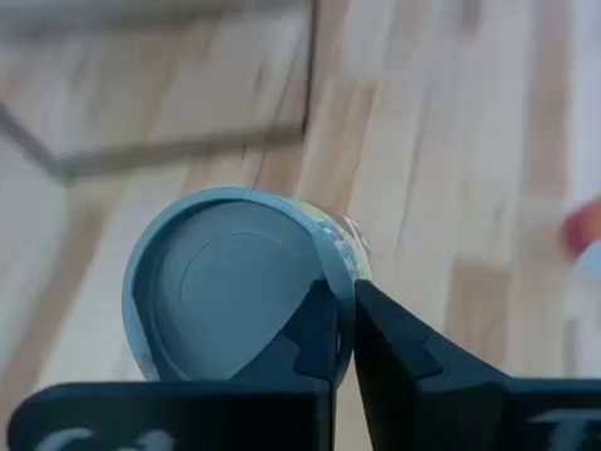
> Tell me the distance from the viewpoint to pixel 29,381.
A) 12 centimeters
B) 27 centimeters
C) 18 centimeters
B
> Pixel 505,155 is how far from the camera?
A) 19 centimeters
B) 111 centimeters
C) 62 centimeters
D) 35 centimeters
D
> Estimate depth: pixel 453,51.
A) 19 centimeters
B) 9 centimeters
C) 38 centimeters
C
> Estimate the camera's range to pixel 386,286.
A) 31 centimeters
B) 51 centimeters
A
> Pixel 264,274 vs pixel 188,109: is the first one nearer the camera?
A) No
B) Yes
B
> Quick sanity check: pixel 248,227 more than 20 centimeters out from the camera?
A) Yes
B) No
B
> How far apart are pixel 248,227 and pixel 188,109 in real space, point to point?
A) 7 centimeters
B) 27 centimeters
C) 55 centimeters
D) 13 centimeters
B
